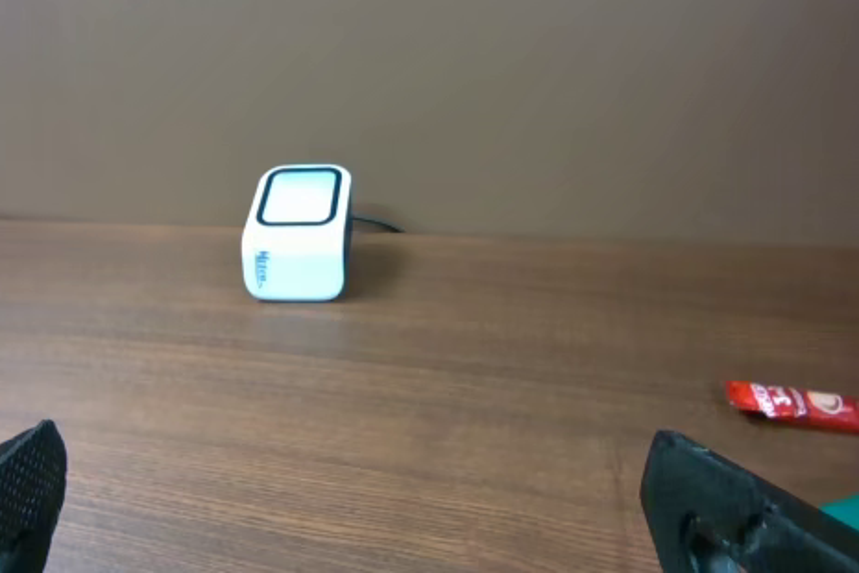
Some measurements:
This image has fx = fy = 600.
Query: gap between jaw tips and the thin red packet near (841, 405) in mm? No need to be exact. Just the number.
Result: 397
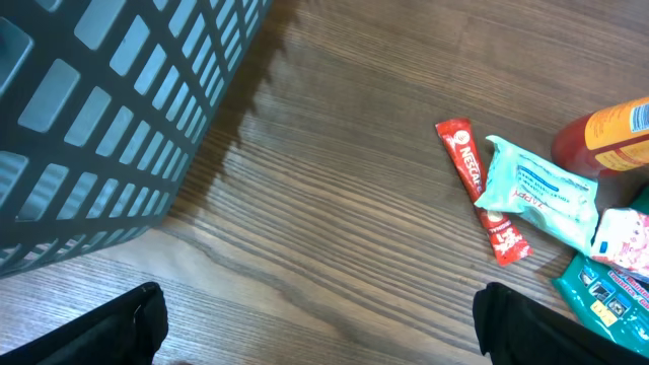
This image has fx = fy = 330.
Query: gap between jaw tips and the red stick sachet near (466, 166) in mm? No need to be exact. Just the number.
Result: 280
